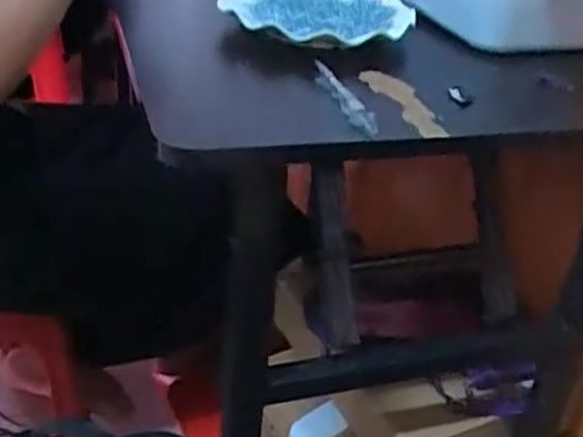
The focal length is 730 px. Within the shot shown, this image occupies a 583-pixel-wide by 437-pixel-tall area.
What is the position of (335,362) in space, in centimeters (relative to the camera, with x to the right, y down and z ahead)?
(4.1, 13.1, 66.5)

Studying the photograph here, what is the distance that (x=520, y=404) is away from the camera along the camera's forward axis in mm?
821

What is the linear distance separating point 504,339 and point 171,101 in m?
0.467

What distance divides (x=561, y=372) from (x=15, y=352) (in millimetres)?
792

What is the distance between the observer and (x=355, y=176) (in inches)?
26.73

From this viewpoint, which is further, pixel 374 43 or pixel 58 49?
pixel 58 49

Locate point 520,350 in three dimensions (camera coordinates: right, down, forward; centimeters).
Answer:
(25.6, 14.7, 80.6)

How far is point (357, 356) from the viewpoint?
2.174 ft

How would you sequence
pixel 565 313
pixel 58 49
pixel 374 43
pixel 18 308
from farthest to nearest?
pixel 58 49 → pixel 18 308 → pixel 565 313 → pixel 374 43

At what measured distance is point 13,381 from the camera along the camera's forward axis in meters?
1.158

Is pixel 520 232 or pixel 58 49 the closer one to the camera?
pixel 520 232

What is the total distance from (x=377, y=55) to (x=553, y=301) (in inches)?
12.65

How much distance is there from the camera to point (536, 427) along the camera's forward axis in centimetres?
84.6

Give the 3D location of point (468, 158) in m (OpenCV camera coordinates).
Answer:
(0.160, -0.055, 0.653)

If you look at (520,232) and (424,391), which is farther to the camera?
(424,391)

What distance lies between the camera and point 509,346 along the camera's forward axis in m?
0.808

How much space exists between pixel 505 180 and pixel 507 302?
0.556 ft

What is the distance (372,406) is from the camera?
0.838 meters

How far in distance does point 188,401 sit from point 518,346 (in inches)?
27.26

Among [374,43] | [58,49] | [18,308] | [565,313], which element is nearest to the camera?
[374,43]

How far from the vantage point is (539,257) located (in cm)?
73.3

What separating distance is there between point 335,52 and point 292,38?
5.0 centimetres

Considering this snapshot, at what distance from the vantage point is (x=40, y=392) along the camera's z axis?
3.823 ft
